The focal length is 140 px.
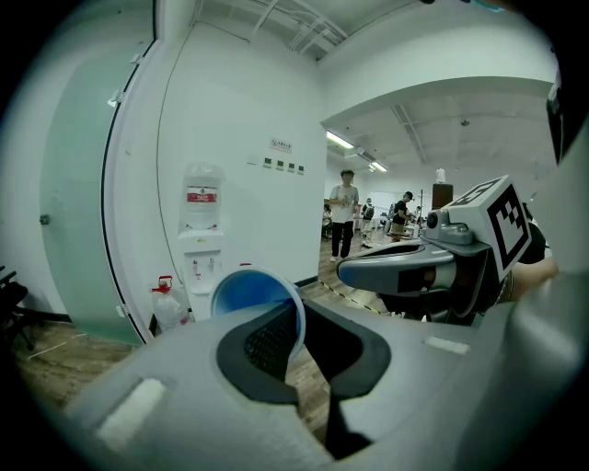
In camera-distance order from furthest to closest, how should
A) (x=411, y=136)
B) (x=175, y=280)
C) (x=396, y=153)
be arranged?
(x=396, y=153) → (x=411, y=136) → (x=175, y=280)

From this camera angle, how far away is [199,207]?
775 mm

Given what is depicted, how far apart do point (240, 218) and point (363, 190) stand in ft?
17.857

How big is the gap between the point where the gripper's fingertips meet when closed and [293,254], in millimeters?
1538

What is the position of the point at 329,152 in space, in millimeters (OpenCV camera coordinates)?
(1090, -2647, 4121)

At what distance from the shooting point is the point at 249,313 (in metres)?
0.080

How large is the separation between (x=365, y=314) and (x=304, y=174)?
5.270 ft

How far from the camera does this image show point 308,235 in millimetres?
1726

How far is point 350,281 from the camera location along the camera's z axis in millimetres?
122

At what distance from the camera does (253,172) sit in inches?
46.31

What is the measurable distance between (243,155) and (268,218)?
0.635 meters

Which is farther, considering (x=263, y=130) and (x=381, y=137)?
(x=381, y=137)

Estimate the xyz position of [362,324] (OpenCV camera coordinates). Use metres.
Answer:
(0.037, 0.051, 0.065)

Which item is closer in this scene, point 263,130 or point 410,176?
point 263,130

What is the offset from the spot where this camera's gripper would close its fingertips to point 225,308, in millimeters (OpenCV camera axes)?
(-74, 17, 1)

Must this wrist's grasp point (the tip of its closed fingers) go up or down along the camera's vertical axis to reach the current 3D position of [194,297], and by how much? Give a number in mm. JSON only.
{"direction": "down", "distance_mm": 420}

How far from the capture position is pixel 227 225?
1.134 m

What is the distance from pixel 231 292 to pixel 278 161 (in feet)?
4.660

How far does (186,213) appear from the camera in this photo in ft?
2.501

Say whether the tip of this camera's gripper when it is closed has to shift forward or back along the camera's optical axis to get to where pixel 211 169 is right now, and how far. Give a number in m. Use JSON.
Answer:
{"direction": "forward", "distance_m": 0.657}

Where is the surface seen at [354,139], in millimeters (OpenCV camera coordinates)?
(1838, -2965, 3730)

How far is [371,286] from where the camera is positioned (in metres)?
0.108

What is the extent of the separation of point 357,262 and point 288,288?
0.217 feet

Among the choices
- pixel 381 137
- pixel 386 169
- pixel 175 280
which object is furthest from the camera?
pixel 386 169

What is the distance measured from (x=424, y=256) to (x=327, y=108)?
214.5 centimetres

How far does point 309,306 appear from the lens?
9.1 centimetres

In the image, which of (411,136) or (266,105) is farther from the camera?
(411,136)
